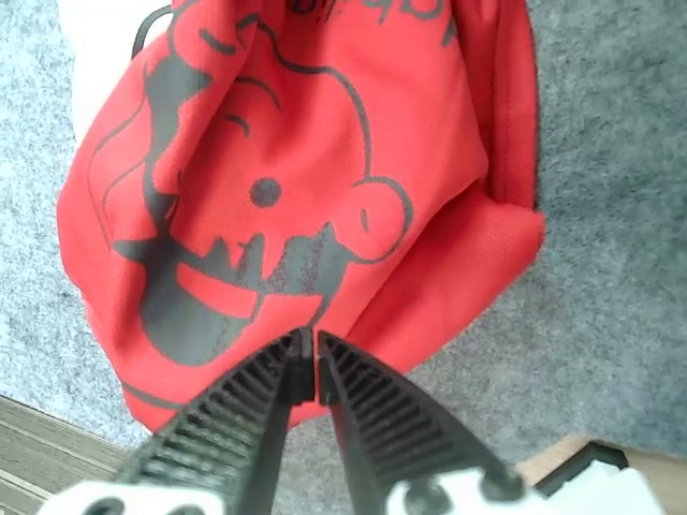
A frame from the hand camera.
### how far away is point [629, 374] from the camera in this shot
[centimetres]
19.9

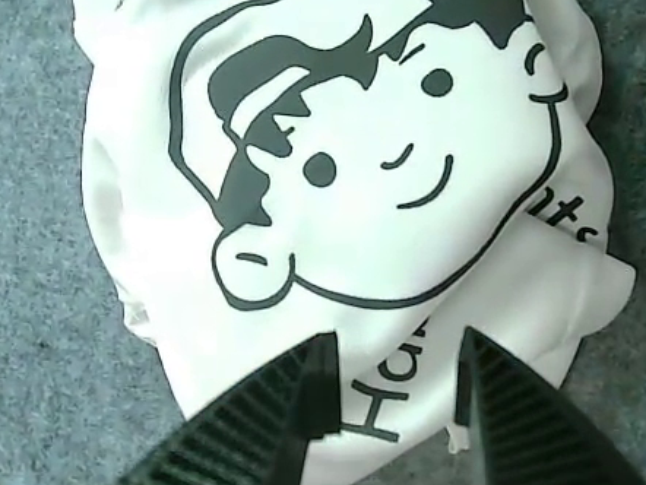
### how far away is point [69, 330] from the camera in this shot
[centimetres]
31.3

